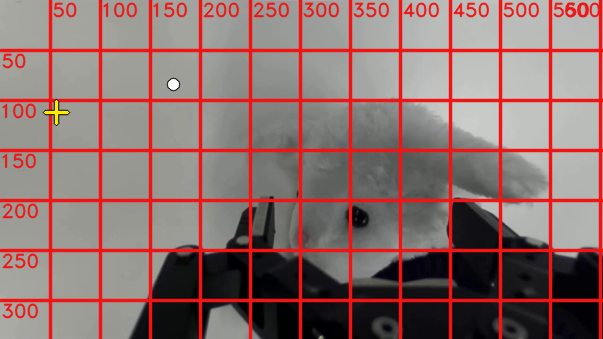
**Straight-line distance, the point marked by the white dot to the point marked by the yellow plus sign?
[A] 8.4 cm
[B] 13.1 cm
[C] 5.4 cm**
A

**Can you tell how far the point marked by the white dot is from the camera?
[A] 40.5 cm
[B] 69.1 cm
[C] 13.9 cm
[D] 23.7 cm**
D

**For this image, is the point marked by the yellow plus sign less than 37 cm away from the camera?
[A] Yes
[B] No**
A

